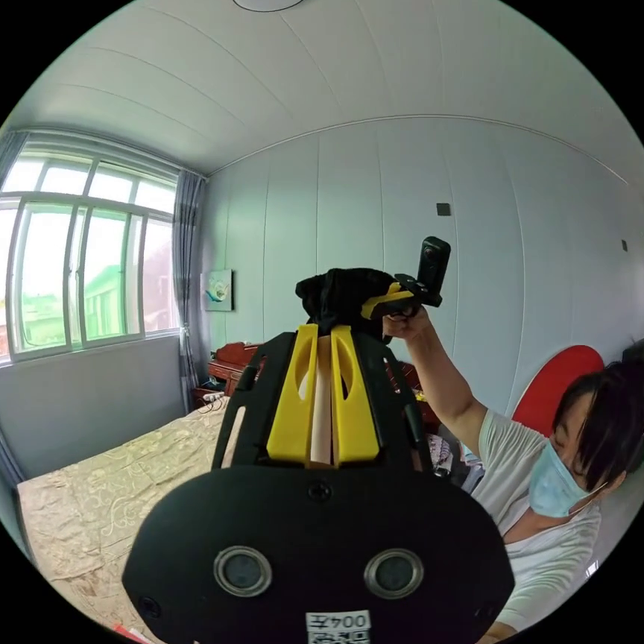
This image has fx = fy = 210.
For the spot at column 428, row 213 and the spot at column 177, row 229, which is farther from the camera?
The spot at column 177, row 229.

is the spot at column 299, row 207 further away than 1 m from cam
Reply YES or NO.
YES.

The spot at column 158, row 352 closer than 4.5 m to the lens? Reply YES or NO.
YES.

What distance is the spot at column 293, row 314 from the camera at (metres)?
2.05 m.

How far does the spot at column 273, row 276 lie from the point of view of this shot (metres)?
2.12 m.

